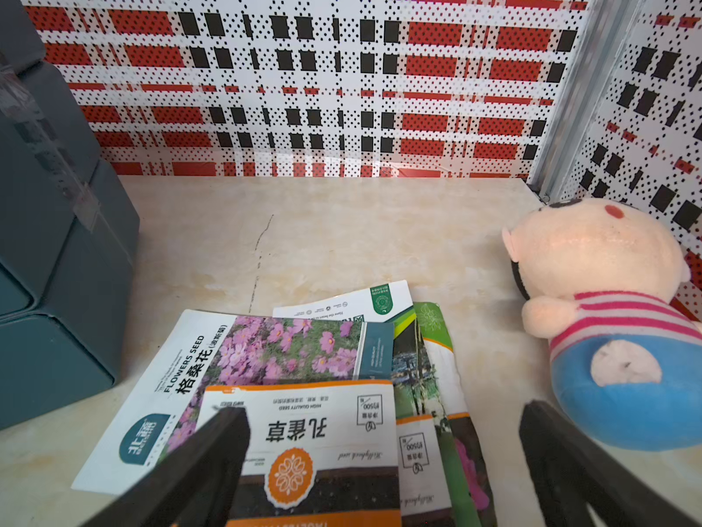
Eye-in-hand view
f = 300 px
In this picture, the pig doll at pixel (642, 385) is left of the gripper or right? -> Right
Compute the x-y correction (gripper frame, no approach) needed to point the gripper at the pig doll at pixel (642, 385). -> Right by 13.5 centimeters, then down by 3.3 centimeters
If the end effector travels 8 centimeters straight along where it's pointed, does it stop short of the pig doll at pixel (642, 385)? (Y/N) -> N
